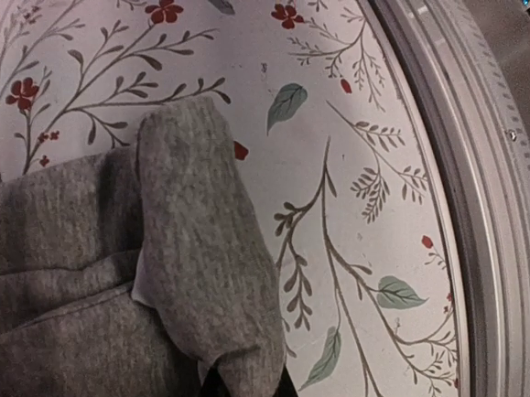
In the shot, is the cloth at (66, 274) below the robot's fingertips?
no
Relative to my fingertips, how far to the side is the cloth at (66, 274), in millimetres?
left: 56
